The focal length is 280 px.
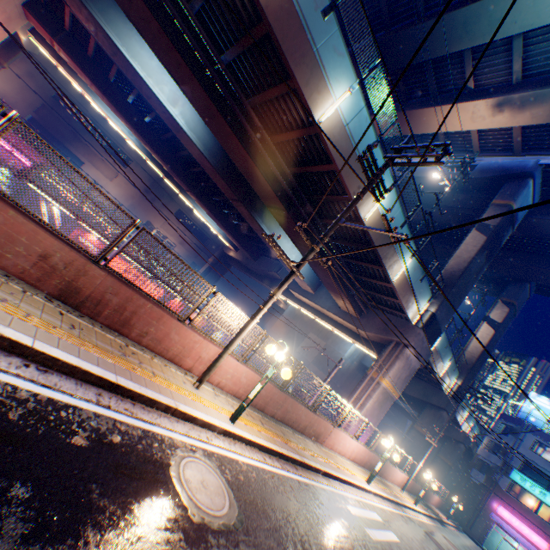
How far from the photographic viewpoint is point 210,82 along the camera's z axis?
11062 mm

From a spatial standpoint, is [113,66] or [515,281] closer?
[113,66]

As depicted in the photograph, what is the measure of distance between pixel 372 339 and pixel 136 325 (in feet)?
61.5

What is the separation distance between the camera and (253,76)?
35.5 feet

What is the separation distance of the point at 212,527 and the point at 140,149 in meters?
33.0

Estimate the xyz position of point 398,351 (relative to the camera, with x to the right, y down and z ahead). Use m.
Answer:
(8.49, 5.30, 18.94)

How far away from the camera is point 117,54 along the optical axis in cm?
1404

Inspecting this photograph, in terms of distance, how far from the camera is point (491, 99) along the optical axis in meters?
17.9

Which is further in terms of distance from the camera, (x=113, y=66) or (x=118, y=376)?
(x=113, y=66)

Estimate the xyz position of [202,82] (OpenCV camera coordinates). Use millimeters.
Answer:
(-2880, -7617, 10906)

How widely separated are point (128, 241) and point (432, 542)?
65.5ft

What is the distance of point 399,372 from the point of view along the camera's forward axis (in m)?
18.9

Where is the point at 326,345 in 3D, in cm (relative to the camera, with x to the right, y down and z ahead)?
(629, 861, 3381)

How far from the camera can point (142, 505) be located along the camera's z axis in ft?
10.8

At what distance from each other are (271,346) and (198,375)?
2.39 metres

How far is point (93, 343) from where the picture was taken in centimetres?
523

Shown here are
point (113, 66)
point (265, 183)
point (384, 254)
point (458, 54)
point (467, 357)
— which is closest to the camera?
point (265, 183)

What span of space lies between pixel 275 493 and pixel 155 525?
3663 millimetres

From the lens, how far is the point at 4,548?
6.87ft

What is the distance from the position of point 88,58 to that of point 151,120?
5.50 metres

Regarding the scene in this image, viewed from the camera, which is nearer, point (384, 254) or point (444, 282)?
point (384, 254)

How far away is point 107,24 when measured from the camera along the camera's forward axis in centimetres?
1285

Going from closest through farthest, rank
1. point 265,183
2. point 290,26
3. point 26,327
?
point 26,327 → point 290,26 → point 265,183
